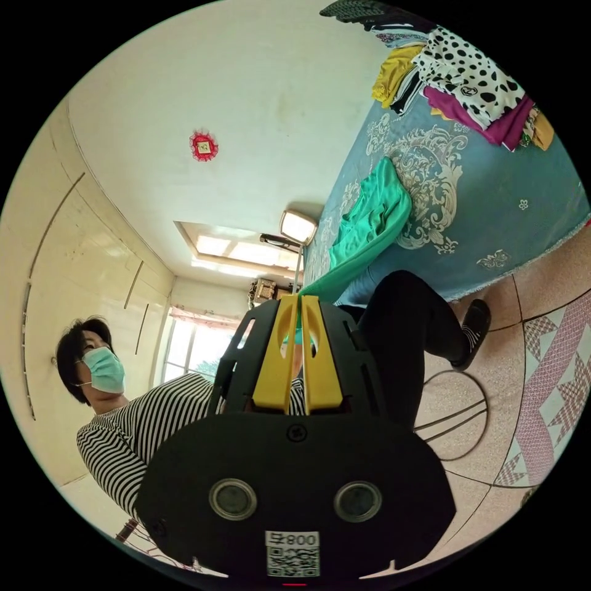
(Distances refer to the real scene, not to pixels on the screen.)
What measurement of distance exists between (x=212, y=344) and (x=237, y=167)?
13.386 ft

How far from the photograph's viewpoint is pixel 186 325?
13.637 ft

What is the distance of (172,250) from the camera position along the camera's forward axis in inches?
114.93

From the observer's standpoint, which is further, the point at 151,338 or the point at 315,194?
the point at 151,338

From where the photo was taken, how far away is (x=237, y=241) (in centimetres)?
261.6

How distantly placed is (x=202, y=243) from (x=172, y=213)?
915 mm

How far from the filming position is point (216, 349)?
4.103 meters

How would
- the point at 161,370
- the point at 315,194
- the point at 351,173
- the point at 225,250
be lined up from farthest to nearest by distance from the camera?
the point at 161,370, the point at 225,250, the point at 315,194, the point at 351,173

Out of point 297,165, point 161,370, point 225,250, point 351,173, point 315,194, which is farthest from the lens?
point 161,370

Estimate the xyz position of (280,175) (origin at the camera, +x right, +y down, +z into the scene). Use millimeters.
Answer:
(-160, -1150, 1338)

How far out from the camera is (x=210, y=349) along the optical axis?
408.5 centimetres

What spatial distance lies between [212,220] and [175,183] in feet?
2.360

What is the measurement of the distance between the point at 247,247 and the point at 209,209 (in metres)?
1.008

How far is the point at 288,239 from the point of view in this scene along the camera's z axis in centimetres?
224.9

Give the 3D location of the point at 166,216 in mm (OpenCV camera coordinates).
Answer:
(-1942, -1246, 1937)

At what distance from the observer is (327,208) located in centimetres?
146.2

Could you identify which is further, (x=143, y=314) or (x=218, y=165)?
(x=143, y=314)

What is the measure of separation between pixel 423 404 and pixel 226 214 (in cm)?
265.0

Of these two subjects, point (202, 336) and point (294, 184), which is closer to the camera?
point (294, 184)

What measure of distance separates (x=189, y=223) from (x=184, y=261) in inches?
56.63

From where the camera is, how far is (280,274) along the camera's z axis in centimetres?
338.5

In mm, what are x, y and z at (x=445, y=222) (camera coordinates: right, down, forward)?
(338, -179, 284)

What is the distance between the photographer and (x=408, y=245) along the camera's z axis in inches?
16.12
